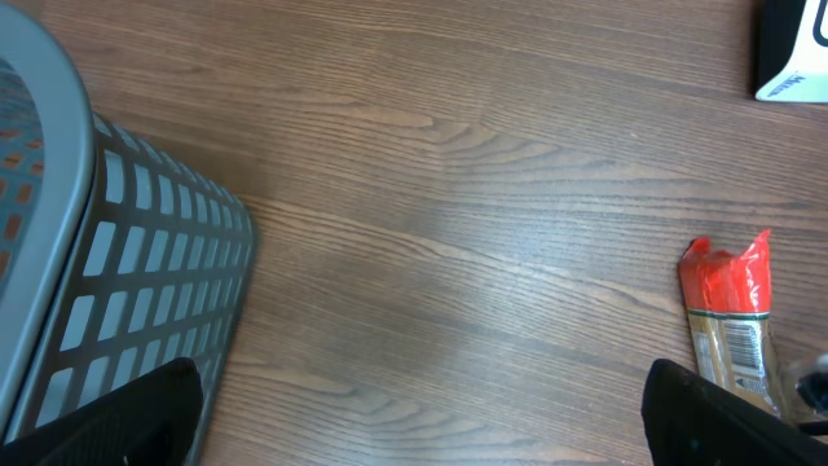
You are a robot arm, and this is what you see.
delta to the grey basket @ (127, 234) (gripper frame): left 15.0 cm; down 2.3 cm; forward 12.3 cm
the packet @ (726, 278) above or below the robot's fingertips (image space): above
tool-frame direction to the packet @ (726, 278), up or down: down
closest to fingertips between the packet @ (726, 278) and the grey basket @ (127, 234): the grey basket
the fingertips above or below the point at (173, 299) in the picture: below
